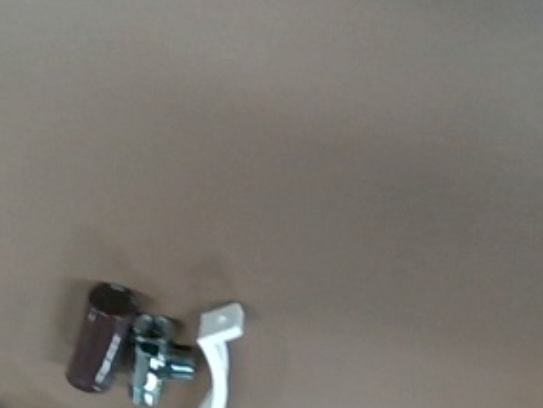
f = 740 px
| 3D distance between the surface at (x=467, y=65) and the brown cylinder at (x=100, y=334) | 24.8 cm |
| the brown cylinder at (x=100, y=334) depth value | 41.8 cm |
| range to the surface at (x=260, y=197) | 41.3 cm |
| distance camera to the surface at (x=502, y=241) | 43.6 cm |
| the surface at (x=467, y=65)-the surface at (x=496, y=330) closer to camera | the surface at (x=467, y=65) |
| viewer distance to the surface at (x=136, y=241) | 42.1 cm |
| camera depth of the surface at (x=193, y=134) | 39.4 cm |
